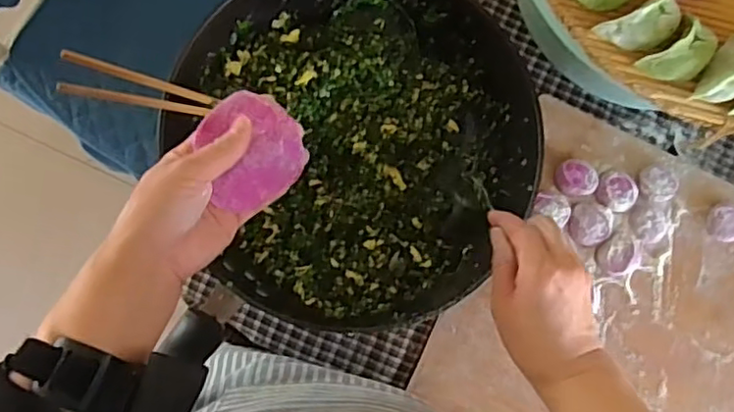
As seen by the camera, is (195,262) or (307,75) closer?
(195,262)

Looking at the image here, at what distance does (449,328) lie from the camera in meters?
0.59

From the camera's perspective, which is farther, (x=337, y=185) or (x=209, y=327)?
(x=337, y=185)

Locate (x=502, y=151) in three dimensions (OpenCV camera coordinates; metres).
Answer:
(0.128, -0.051, 0.582)

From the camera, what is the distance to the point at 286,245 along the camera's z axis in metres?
0.56

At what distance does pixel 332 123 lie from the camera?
574mm

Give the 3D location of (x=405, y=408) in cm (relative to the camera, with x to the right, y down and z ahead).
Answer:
(2.8, 14.6, 44.5)

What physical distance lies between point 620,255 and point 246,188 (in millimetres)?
368

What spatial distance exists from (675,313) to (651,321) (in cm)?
2.7

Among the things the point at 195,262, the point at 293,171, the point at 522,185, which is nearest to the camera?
the point at 195,262

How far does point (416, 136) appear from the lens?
596 millimetres

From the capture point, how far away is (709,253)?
2.028 feet

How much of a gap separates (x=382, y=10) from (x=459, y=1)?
0.07 metres

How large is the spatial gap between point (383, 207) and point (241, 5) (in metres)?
0.22

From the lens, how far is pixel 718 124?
473 millimetres

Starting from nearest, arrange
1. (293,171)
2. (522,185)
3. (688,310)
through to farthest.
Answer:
(293,171) < (522,185) < (688,310)

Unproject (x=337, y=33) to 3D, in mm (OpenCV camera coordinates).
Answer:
(-28, -164, 586)

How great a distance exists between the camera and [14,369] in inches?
14.13

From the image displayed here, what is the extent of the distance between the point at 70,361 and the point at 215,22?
31.0 centimetres

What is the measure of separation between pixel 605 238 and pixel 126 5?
773 mm

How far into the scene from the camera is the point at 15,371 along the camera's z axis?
0.36 meters

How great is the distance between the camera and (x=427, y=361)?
590 millimetres

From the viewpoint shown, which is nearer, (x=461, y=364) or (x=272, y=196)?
(x=272, y=196)
